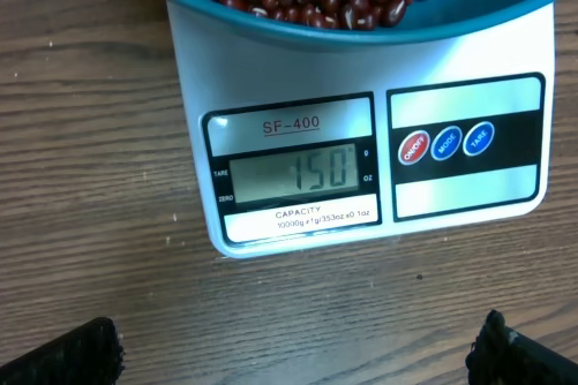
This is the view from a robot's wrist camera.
The horizontal offset in the image from the tool tip to the scale at column 381, row 150 is 32 millimetres right.
According to the wrist camera, the scale at column 381, row 150 sits relative to the claw's center line at 26 millimetres up.
Measured along the approach axis, the fingertips are short of the scale at column 381, row 150 by 79 millimetres.
